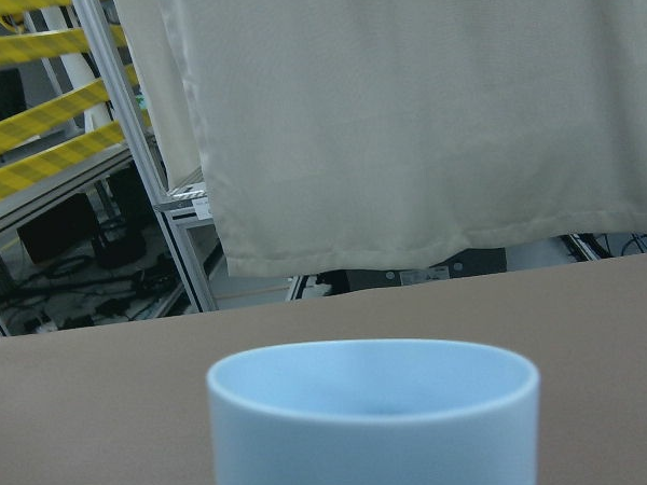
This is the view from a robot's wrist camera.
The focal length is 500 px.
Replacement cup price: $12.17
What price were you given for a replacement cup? $12.17
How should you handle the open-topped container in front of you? Gently, keeping it upright
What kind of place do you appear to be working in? A lab or workshop
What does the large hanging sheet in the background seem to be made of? It seems to be made of woven fabric.
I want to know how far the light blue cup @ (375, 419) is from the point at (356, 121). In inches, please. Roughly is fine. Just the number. 36
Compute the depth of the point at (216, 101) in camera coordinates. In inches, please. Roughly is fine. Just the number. 41
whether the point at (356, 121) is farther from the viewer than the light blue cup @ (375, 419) Yes.
